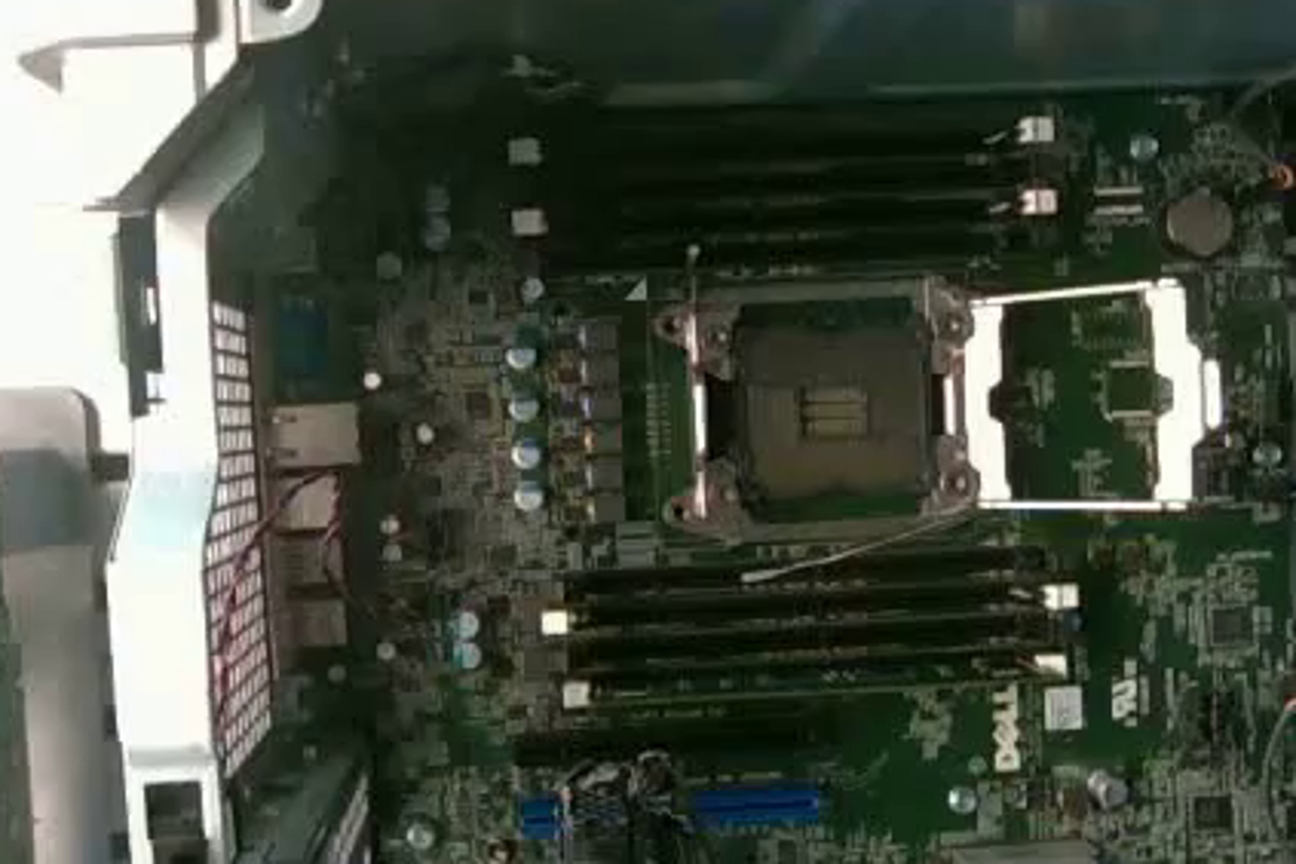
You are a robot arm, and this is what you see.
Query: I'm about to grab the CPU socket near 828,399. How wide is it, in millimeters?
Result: Close to 80 mm.
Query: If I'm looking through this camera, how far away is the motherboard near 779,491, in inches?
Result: It's 14.2 in away.
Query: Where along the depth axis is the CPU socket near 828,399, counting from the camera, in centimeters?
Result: Its depth is about 35.9 cm.
